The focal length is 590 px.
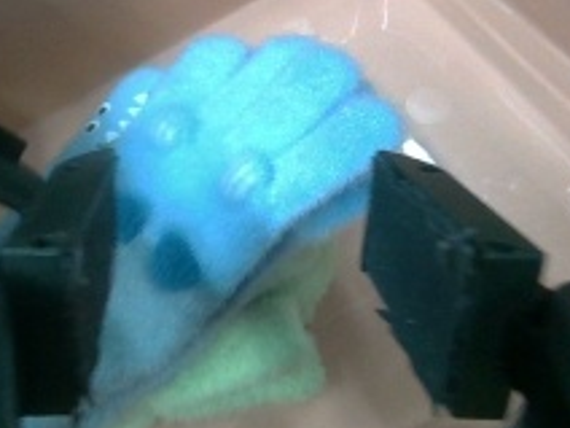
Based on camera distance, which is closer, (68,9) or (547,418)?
(547,418)

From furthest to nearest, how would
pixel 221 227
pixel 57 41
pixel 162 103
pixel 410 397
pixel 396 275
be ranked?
pixel 57 41
pixel 410 397
pixel 162 103
pixel 221 227
pixel 396 275

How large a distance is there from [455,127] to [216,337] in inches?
4.82

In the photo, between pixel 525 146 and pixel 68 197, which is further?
pixel 525 146

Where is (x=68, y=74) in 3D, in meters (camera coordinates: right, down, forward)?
(-0.088, -0.057, 0.226)

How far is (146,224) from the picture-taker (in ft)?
0.467

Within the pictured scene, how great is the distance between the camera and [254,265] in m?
0.139

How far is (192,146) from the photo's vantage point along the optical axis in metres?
0.149

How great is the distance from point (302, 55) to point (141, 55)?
11.1cm

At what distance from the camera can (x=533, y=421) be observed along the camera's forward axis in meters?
0.077

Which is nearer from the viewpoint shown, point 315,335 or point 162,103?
point 162,103

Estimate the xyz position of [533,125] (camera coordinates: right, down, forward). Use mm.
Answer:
(85, -31, 219)

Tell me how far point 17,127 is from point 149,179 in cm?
11.8

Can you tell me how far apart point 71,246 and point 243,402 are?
0.096 metres

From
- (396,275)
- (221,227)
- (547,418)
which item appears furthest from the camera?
(221,227)

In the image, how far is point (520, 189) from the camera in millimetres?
211

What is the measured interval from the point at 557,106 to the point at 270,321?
134 mm

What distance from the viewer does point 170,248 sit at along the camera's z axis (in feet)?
0.455

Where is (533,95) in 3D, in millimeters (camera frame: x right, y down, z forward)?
(87, -43, 223)

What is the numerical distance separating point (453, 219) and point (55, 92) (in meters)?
0.194

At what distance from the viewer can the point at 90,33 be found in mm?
216

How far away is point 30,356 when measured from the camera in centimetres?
7.5

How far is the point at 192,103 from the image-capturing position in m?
0.157
